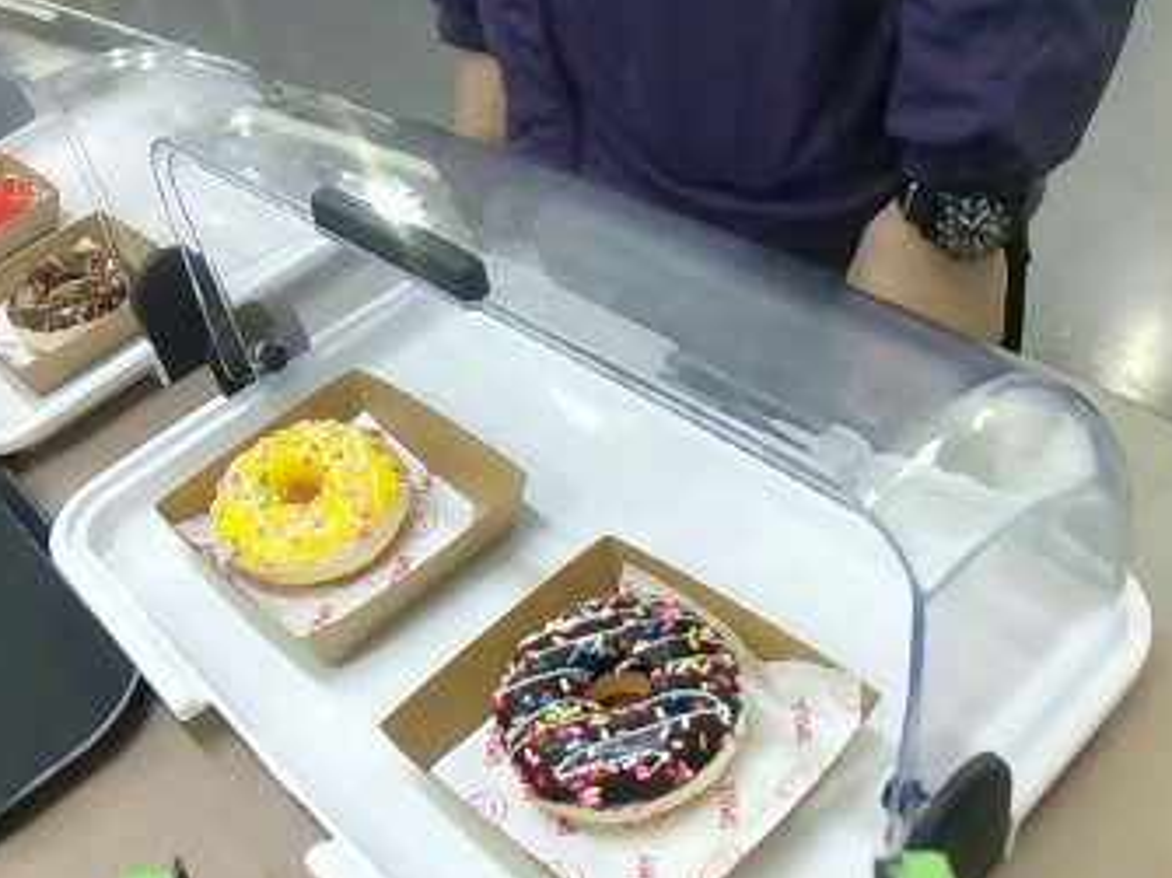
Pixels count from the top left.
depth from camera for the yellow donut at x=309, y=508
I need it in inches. 22.2
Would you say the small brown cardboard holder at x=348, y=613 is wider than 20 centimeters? no
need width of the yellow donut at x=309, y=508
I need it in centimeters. 8.8
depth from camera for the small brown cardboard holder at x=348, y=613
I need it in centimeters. 53.7
